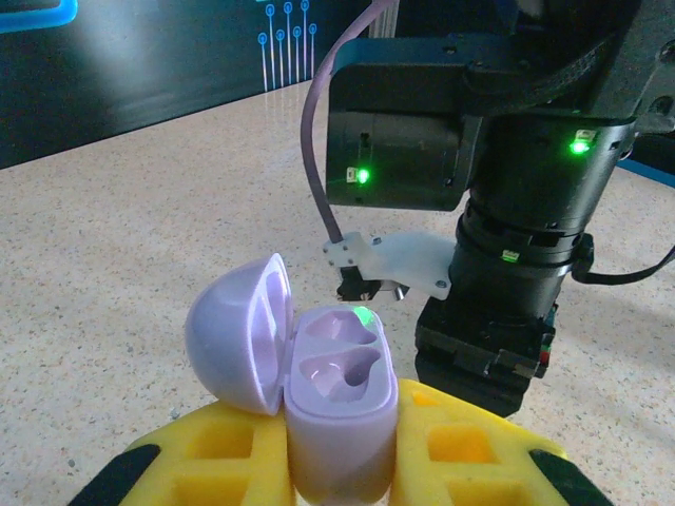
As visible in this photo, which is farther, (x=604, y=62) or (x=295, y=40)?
(x=295, y=40)

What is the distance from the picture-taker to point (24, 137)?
0.50 metres

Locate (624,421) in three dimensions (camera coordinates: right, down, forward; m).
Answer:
(0.212, 0.124, 0.299)

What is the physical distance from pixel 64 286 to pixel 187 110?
0.37 metres

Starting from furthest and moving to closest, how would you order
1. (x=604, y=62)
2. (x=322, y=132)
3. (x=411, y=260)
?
(x=322, y=132)
(x=411, y=260)
(x=604, y=62)

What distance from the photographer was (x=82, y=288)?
14.31 inches

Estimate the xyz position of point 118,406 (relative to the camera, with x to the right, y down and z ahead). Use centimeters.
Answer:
(-15.4, 10.8, 28.6)

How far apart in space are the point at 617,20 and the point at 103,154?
1.870 ft

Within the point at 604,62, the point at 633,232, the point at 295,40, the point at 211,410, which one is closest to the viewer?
the point at 211,410

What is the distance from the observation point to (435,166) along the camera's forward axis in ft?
0.54

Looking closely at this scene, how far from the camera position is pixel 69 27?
0.48 meters

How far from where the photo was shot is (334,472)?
0.07 m

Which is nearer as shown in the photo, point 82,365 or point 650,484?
point 650,484

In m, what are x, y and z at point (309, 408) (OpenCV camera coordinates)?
(-0.004, 0.025, 0.065)

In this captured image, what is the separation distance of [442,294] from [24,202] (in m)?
0.47

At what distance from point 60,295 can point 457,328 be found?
337mm

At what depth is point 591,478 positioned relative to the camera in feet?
0.88

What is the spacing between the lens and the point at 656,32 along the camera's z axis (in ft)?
0.38

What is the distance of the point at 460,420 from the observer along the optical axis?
0.07 metres

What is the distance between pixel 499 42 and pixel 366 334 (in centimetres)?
14.2

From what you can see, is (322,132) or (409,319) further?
(322,132)

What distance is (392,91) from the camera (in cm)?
15.5

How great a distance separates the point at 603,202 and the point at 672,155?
183 millimetres
